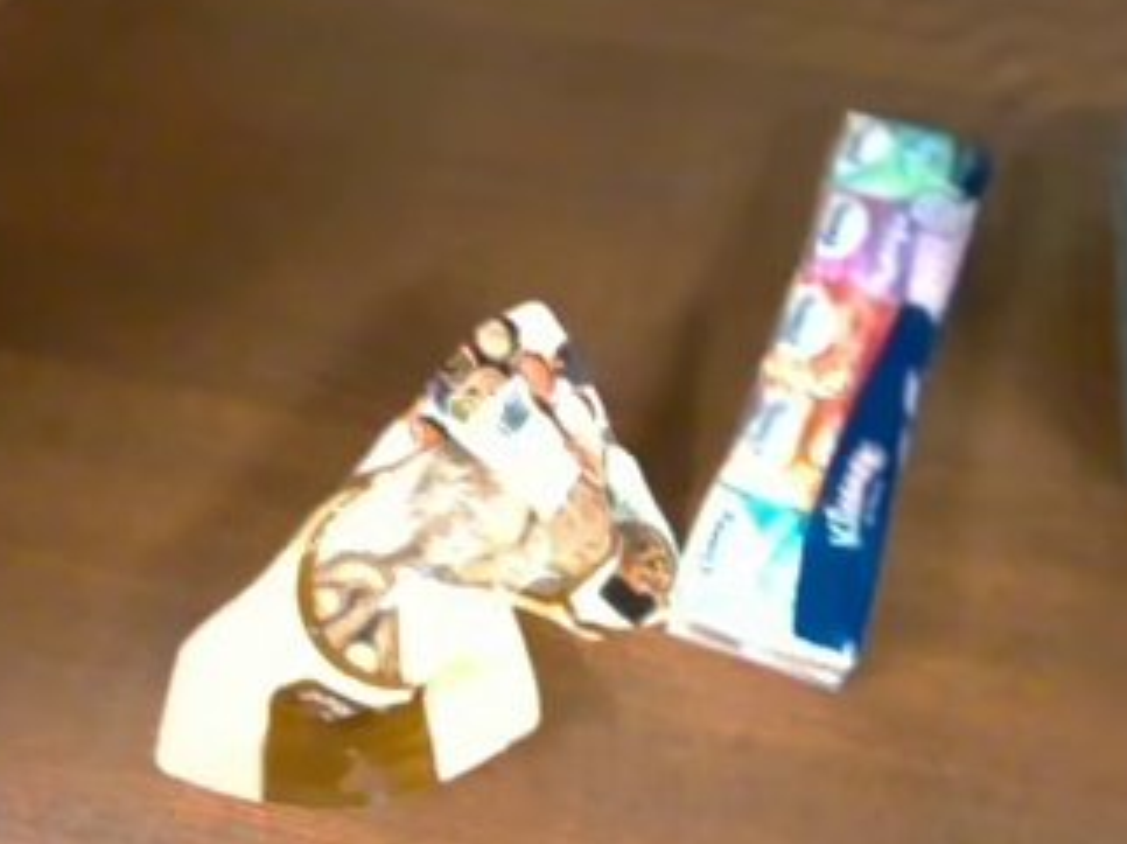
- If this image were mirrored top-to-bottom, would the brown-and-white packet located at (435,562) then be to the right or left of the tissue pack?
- Left.
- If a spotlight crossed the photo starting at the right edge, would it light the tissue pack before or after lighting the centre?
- Before.
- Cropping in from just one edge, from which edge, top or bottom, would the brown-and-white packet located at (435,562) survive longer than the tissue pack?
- Top.
